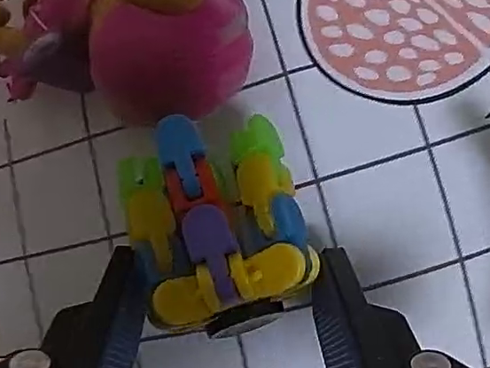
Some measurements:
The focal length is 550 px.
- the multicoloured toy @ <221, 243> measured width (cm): 3.5
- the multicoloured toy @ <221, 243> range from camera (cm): 10.3
